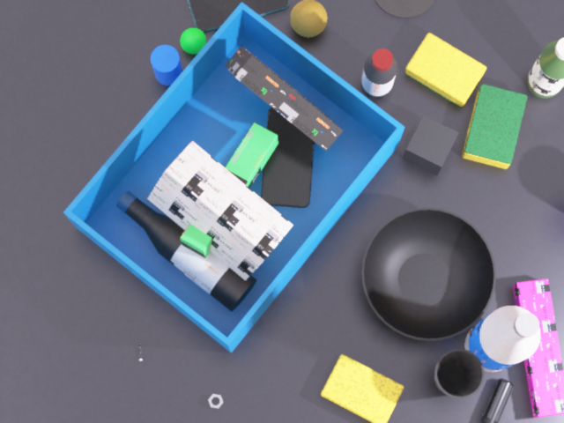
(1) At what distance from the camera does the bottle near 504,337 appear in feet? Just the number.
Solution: 5.7
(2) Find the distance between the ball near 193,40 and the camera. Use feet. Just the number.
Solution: 6.6
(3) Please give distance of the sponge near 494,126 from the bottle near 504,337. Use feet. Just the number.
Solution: 1.3
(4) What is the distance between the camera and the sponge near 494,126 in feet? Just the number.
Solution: 6.6
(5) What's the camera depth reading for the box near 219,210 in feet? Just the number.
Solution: 6.1
